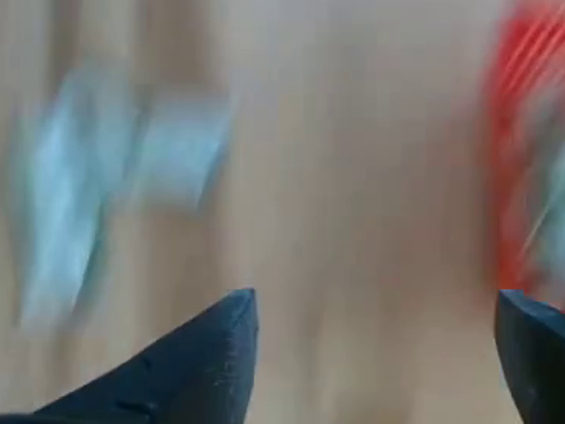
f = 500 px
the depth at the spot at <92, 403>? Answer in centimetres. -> 6.3 centimetres
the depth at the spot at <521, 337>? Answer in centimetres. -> 8.8 centimetres
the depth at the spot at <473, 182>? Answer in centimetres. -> 24.6 centimetres
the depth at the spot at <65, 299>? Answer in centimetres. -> 25.1 centimetres
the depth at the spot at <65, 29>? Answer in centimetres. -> 27.0 centimetres
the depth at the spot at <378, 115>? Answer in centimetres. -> 25.4 centimetres
